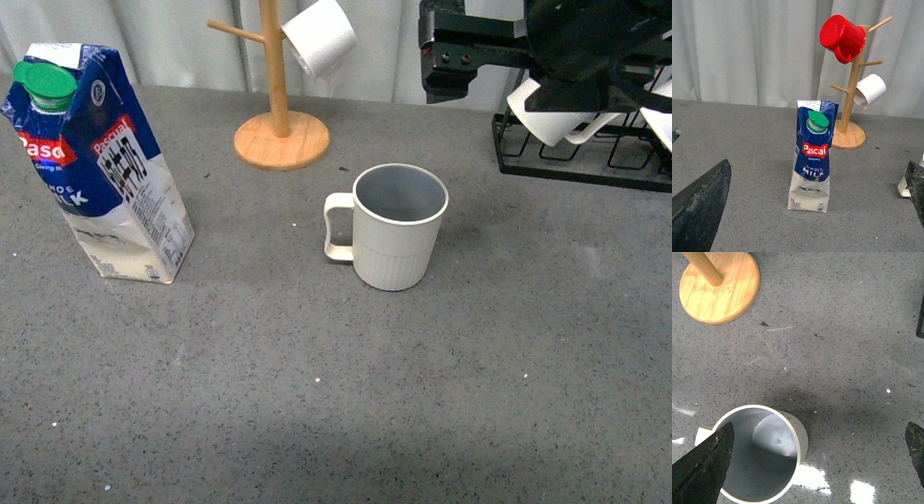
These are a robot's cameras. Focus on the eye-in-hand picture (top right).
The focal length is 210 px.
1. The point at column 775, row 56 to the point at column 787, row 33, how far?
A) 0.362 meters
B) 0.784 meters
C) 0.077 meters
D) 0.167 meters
C) 0.077 meters
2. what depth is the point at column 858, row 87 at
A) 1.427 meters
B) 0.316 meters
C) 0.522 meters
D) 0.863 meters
C) 0.522 meters
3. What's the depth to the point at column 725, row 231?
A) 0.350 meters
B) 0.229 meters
A) 0.350 meters
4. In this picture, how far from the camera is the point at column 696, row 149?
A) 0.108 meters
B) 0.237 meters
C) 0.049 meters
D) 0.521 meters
D) 0.521 meters
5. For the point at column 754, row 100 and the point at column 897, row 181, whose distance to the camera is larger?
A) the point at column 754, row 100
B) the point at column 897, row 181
A) the point at column 754, row 100
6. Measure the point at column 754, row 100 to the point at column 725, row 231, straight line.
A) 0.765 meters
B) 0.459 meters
B) 0.459 meters
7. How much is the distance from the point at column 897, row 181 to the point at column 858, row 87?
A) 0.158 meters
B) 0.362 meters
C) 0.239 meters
C) 0.239 meters
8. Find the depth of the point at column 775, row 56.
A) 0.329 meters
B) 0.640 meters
B) 0.640 meters
